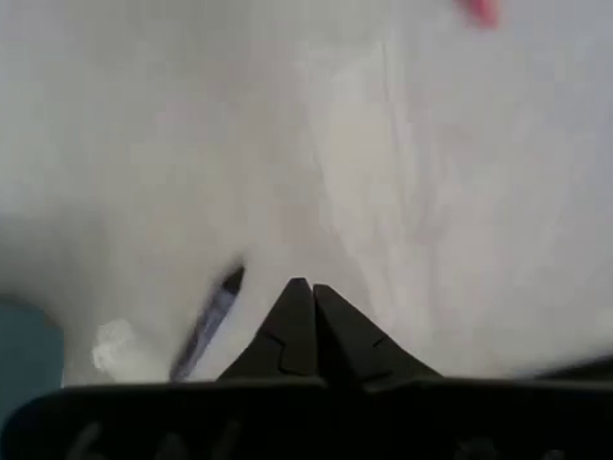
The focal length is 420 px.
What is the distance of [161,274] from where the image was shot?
0.16 m

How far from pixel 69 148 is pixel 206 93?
0.05 m

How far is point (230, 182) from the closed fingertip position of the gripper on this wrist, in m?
0.05

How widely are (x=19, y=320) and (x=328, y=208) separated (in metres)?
0.13

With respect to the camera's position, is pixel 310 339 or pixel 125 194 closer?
pixel 310 339

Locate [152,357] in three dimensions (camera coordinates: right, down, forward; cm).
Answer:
(-7.2, 5.9, 18.6)

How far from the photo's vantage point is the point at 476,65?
0.433 ft

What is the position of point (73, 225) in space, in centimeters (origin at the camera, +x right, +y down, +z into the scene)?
(-8.2, -0.2, 13.6)

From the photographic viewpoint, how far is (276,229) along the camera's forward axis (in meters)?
0.15

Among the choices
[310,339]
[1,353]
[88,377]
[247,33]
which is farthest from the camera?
[88,377]

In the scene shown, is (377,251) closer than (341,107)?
No

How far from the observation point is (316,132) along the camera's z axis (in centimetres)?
13.2

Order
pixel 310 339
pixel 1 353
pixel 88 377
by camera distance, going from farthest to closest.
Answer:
1. pixel 88 377
2. pixel 1 353
3. pixel 310 339

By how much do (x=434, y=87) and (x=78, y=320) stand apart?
0.16 m

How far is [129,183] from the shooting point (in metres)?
0.13

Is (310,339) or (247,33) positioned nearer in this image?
(310,339)

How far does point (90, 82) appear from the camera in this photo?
0.11m

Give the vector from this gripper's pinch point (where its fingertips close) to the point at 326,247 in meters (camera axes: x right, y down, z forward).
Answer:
(0.006, -0.012, 0.054)

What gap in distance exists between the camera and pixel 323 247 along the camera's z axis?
0.536 feet

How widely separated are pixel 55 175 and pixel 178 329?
0.09 metres

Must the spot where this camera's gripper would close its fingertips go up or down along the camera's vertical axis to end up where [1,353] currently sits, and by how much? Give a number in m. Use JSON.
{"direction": "down", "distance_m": 0.027}

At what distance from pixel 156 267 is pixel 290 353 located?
4.15 inches

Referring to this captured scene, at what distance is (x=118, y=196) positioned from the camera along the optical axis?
133 mm

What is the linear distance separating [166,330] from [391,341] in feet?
0.43

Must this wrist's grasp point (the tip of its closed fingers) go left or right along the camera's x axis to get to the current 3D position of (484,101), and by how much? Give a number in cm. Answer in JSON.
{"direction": "right", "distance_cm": 5.7}

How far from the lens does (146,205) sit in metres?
0.14

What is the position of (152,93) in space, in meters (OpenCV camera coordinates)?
(-0.044, -0.039, 0.114)
